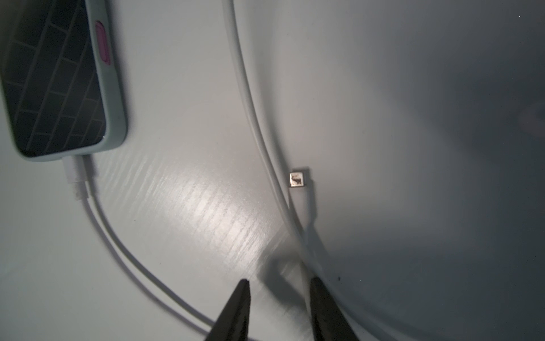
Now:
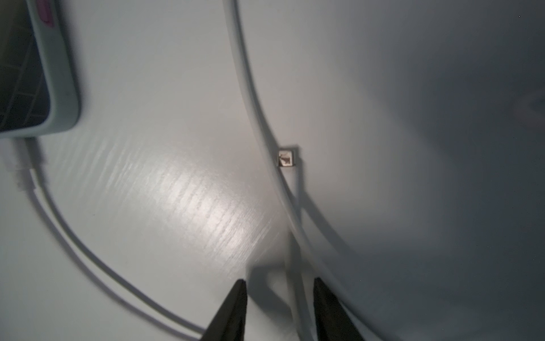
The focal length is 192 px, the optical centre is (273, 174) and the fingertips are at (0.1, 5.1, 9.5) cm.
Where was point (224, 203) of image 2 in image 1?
[248, 210]
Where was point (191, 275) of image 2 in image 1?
[217, 276]
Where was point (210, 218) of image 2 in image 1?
[235, 224]
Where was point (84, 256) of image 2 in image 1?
[125, 258]
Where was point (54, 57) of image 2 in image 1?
[110, 88]
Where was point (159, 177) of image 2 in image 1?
[190, 186]
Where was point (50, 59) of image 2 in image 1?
[107, 90]
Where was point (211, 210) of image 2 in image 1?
[236, 216]
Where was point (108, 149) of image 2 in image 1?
[148, 163]
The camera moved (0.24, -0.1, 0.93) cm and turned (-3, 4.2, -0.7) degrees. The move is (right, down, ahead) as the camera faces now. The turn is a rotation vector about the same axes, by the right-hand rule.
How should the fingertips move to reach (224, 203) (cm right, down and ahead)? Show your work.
Same point in image 1: (248, 210)
Lens distortion: small
Without the rotation = (248, 210) rotated by (3, -4.2, 0.7) degrees = (233, 200)
Disparity in x = 233 - 224 = 9 px, too small to triangulate
Estimated depth ≈ 9.5 cm
Right of the camera = (x - centre x) × depth / focal length = (224 - 273) × 9.5 / 192 = -2.4 cm
Down from the camera = (y - centre y) × depth / focal length = (203 - 174) × 9.5 / 192 = 1.4 cm
From the fingertips = (right, down, depth) - fingertips = (-2.4, 1.4, 9.5) - (0.1, 5.1, 9.5) = (-2.5, -3.7, 0.0) cm
If I closed now, would that point be between the fingertips? no
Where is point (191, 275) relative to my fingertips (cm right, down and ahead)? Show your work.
Same point in image 1: (217, 276)
Lens distortion: small, but non-square pixels can throw off triangulation
Estimated depth ≈ 10.1 cm
Right of the camera ≈ -4.3 cm
Down from the camera ≈ 4.9 cm
From the fingertips = (right, down, depth) - fingertips = (-4.3, 4.9, 10.1) - (0.1, 5.1, 9.5) = (-4.4, -0.2, 0.6) cm
If I closed now, would that point be between the fingertips? maybe
